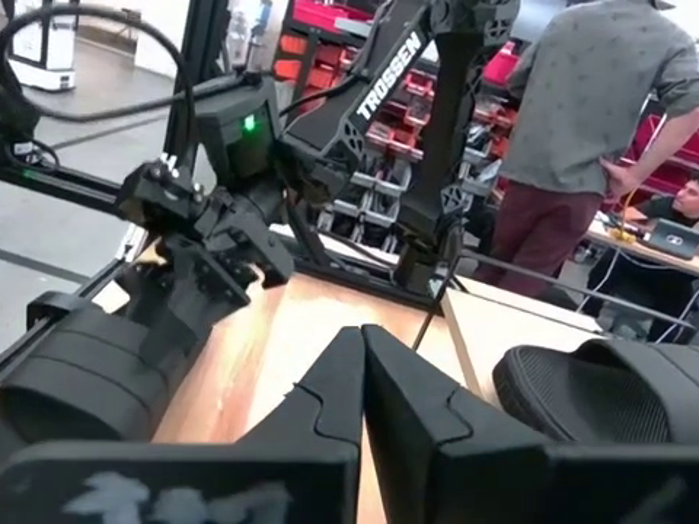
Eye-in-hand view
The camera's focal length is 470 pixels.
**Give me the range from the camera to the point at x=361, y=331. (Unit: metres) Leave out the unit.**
0.102

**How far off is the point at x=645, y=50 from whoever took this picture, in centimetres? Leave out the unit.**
150.1

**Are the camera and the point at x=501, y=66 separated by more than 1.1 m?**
yes

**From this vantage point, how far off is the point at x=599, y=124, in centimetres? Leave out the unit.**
159.6

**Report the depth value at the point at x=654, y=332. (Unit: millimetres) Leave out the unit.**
2654

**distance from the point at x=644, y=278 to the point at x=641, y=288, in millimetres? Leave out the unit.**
64

